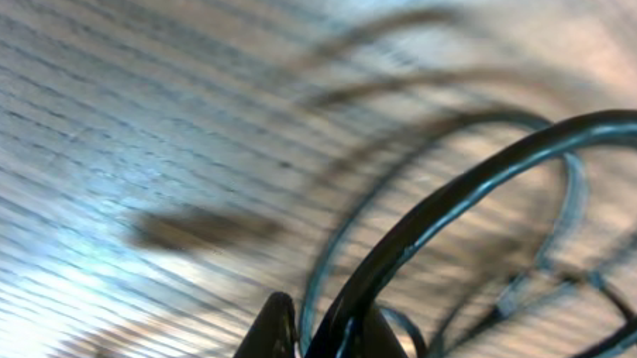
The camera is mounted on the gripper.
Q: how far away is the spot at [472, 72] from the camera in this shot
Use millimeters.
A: roughly 122 millimeters
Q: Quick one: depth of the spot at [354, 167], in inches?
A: roughly 5.2 inches
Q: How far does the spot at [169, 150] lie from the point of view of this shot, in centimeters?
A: roughly 12.1 centimeters
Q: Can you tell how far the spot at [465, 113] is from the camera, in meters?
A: roughly 0.129 meters
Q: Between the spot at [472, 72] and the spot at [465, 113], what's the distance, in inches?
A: roughly 0.5 inches
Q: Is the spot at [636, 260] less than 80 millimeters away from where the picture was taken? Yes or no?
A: no
